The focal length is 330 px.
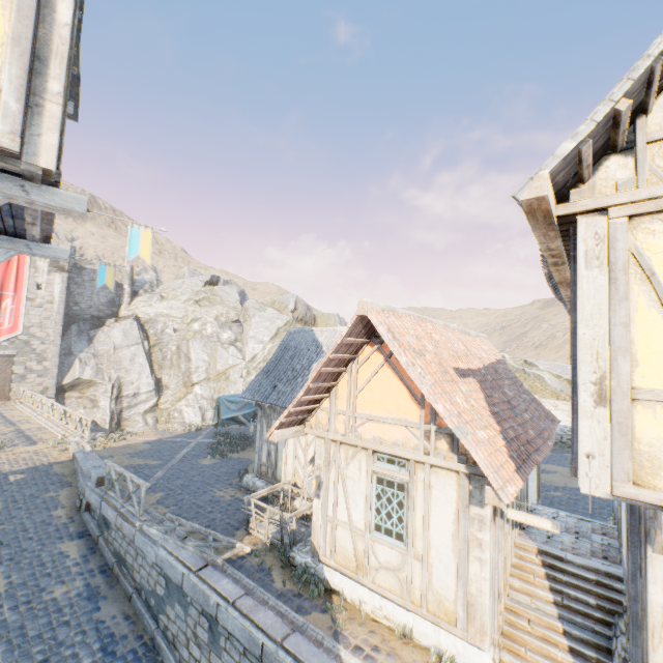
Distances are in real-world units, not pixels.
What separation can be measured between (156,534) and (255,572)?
10.4ft

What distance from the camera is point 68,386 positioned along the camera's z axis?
31938mm

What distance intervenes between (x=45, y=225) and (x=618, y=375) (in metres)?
7.50

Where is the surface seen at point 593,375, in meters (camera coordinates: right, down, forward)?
(2.82, 0.47, 3.57)

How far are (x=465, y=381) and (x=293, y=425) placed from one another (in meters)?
4.18

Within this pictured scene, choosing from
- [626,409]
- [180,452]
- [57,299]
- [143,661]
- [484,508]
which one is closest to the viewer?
[626,409]

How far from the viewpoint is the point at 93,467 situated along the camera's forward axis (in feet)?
41.9

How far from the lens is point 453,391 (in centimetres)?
635

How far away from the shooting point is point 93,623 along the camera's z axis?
8.60m

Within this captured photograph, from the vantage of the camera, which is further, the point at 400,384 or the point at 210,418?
the point at 210,418

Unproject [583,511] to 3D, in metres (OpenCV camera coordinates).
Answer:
(9.32, 6.64, 12.25)

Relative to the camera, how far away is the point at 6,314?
92.9ft

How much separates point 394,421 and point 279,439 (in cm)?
271

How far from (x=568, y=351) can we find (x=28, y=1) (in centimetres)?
9393

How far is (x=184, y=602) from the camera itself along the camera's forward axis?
25.8ft

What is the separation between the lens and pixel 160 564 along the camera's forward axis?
8.52 m

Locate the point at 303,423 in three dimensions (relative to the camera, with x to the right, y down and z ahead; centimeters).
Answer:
(-71, 230, 830)

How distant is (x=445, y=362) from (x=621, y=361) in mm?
4139

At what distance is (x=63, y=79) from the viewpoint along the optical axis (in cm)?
332

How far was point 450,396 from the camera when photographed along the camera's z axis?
6.00 metres

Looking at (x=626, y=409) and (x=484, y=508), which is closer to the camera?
(x=626, y=409)

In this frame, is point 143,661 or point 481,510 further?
point 143,661

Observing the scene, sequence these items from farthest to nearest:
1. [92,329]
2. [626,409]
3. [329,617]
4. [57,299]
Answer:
[92,329] > [57,299] > [329,617] > [626,409]
